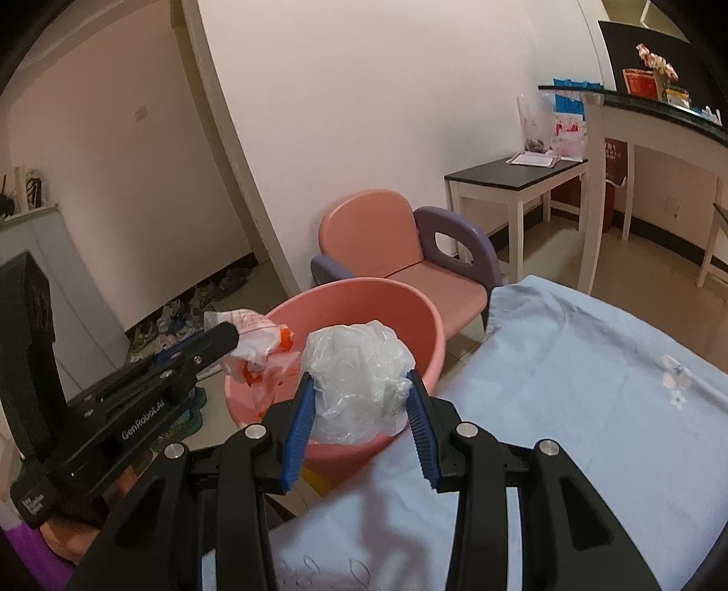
**Is the spot at x=138, y=319 in front of the spot at x=273, y=253, as seen from the camera?**
No

**The spot at x=410, y=523: less than 31 centimetres from camera?**
Yes

**Which one is more distant from the lens: the spot at x=262, y=301 or the spot at x=552, y=345?**
The spot at x=262, y=301

**What depth would a depth sensor at the camera report for the spot at x=309, y=142? Give it in centimeters.**
63 centimetres

